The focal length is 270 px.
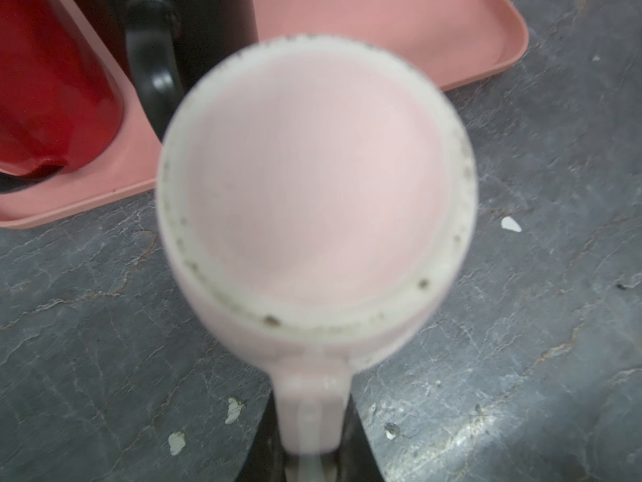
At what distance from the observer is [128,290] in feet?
0.487

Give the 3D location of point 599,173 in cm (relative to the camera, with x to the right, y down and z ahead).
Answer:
(19.0, -4.3, 19.0)

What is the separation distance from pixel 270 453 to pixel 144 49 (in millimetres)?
125

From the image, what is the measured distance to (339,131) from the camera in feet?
0.150

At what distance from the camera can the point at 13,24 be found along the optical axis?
0.334 feet

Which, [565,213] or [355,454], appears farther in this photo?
[565,213]

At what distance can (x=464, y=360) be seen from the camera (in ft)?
0.496

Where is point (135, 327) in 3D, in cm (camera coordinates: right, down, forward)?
(-10.1, 4.4, 14.4)

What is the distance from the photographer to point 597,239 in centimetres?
17.6

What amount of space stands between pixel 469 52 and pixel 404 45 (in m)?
0.050

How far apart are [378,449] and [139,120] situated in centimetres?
23.1

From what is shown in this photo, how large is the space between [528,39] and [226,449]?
337mm

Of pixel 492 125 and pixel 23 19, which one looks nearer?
pixel 23 19

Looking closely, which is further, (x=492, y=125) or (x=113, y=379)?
(x=492, y=125)

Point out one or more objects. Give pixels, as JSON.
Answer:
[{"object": "pink mug", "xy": [314, 174]}]

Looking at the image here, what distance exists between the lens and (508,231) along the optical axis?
0.569 ft

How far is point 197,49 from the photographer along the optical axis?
0.119 meters

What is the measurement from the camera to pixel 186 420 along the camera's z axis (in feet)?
0.440
